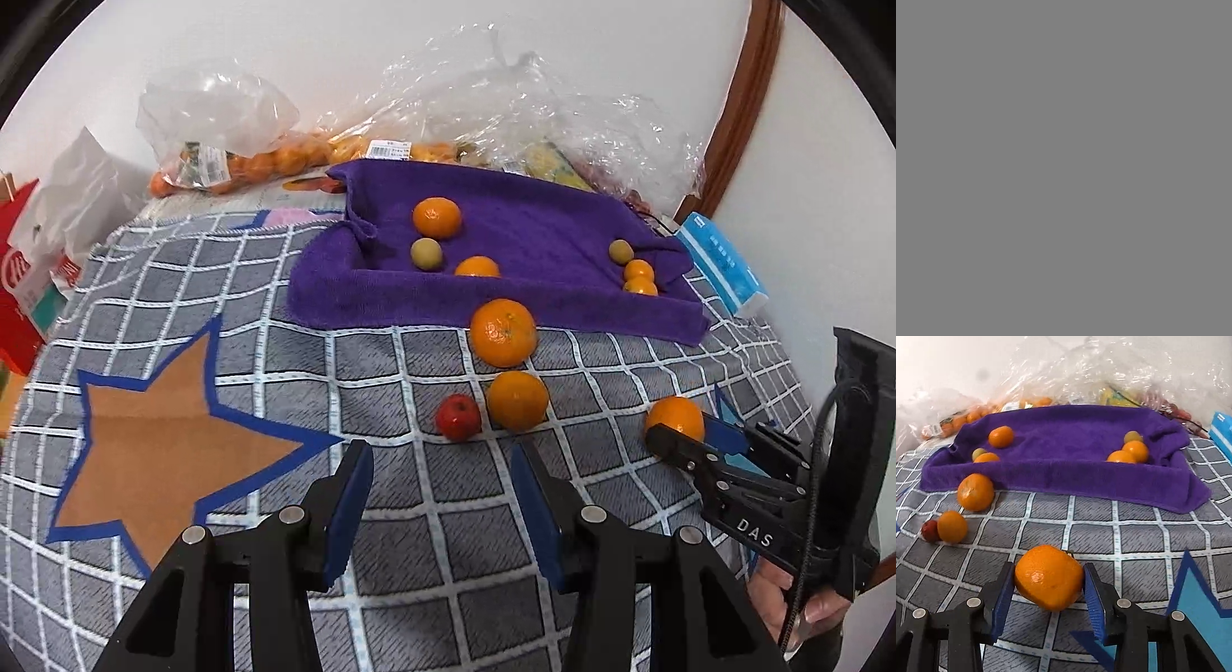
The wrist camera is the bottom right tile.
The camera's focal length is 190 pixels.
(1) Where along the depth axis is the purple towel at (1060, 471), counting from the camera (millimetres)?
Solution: 180 mm.
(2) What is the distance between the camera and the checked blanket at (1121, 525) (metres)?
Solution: 0.158 m.
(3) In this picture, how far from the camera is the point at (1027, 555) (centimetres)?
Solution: 10.6 cm.
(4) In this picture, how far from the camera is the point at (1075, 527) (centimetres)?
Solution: 16.2 cm.
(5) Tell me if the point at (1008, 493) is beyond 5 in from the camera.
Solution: Yep.
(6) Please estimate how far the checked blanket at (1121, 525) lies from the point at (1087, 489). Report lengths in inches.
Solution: 2.0 in.
